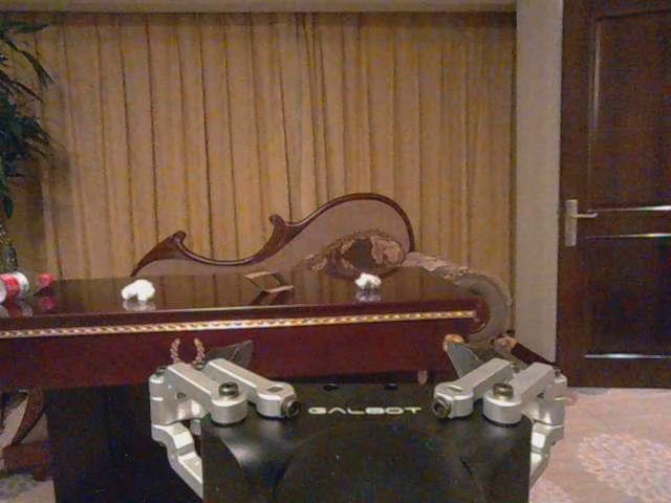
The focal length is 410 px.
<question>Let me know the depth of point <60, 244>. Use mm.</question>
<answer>2802 millimeters</answer>
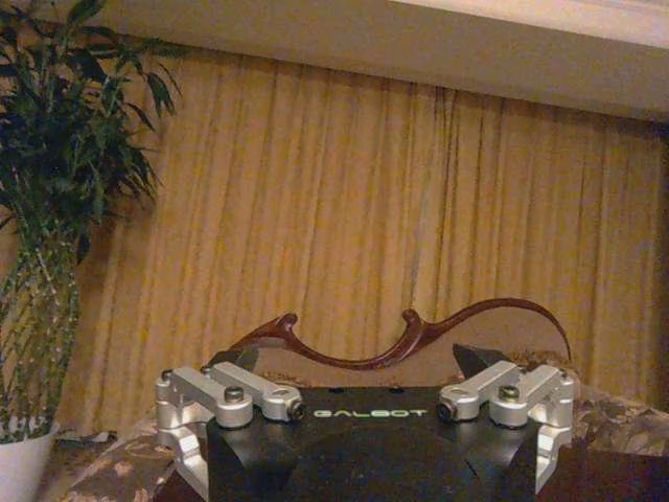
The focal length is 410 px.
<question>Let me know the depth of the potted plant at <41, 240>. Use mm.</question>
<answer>1609 millimeters</answer>
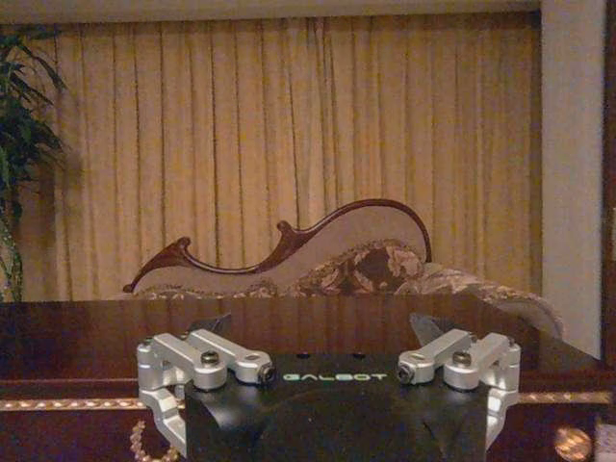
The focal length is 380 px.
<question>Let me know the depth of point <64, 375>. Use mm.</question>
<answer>490 millimeters</answer>
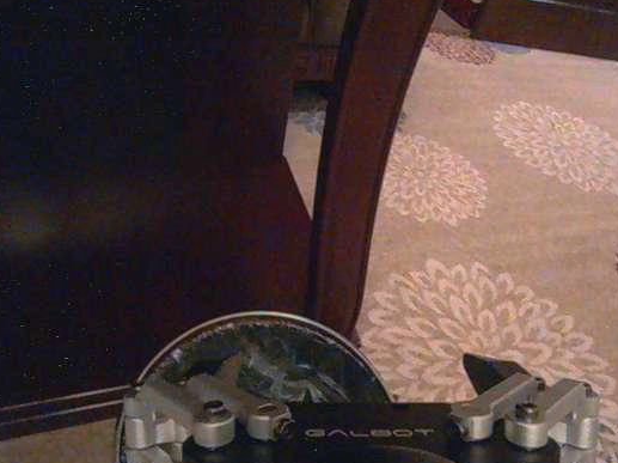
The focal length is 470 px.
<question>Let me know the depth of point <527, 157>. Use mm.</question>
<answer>1230 millimeters</answer>
